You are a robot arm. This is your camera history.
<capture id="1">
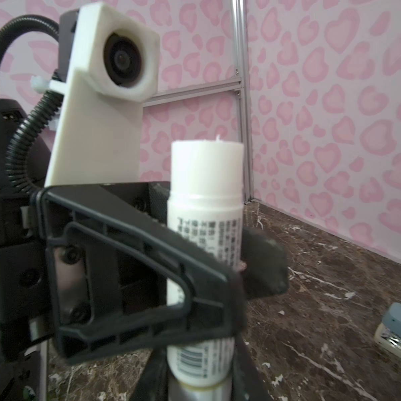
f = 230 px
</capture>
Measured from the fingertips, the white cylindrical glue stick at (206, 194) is 6 centimetres away.
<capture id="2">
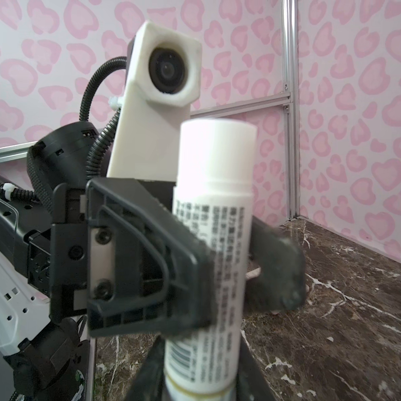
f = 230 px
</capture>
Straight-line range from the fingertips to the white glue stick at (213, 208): 6 centimetres.
